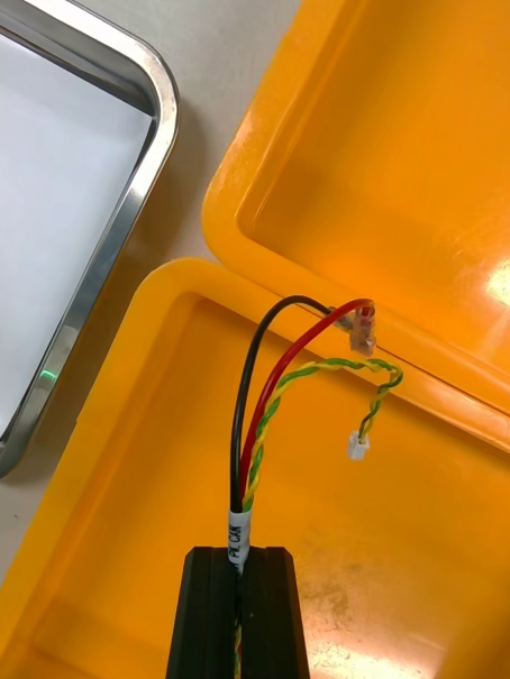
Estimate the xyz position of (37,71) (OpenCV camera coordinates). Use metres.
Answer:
(-0.119, -0.148, 0.239)

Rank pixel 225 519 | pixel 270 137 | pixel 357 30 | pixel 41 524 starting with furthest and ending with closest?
pixel 225 519
pixel 357 30
pixel 41 524
pixel 270 137

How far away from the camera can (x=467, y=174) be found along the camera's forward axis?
247 mm

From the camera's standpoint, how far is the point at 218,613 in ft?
0.275

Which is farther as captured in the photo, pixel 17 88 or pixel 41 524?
pixel 17 88

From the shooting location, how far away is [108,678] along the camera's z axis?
0.949ft

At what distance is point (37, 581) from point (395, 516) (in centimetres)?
20.4

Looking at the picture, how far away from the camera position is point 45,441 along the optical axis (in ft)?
0.889

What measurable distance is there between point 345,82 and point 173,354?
0.582 ft

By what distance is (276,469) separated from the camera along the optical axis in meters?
0.269

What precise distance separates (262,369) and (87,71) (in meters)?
0.191

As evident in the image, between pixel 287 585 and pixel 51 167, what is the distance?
0.246 meters

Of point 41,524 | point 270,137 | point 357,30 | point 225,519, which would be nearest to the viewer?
point 270,137

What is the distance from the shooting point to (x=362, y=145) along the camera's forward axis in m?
0.245

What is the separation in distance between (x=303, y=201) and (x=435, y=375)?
4.65 inches

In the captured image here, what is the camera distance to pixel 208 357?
10.27 inches

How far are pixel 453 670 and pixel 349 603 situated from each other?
0.279ft

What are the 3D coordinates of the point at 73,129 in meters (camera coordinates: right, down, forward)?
(-0.101, -0.117, 0.243)

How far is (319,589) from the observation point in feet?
0.922

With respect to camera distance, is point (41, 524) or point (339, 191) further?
point (339, 191)

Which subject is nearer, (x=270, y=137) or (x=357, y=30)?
(x=270, y=137)

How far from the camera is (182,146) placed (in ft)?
0.814

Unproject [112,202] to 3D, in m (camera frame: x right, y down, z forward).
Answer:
(-0.080, -0.077, 0.248)
